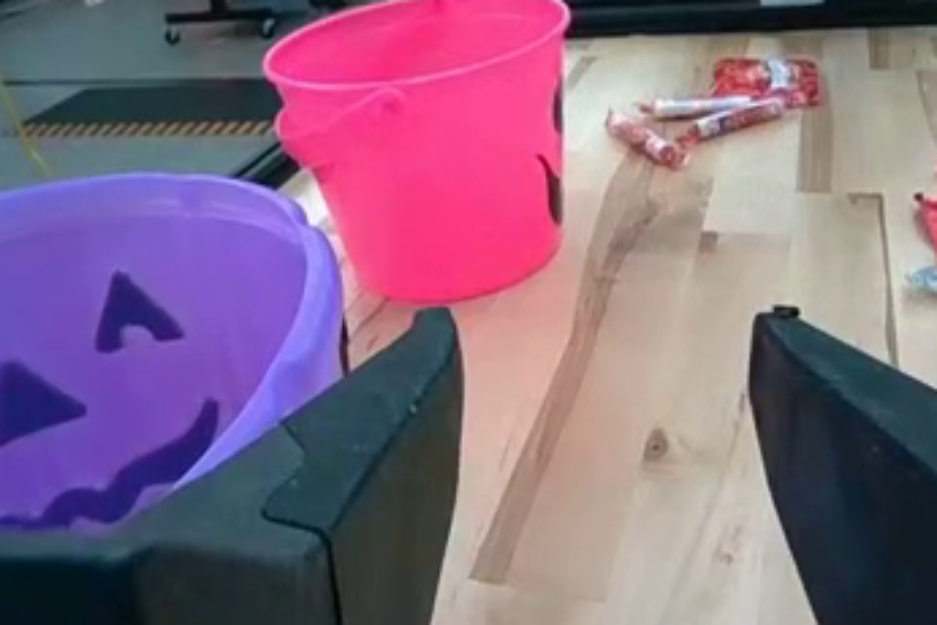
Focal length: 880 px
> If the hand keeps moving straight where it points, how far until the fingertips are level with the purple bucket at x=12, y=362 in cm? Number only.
12.7
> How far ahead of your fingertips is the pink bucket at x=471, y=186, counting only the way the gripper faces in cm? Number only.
26.7
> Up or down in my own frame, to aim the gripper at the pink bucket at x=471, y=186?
down
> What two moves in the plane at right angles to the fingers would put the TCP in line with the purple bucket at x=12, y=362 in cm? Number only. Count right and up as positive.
[-16.2, -7.8]
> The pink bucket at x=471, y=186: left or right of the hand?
left
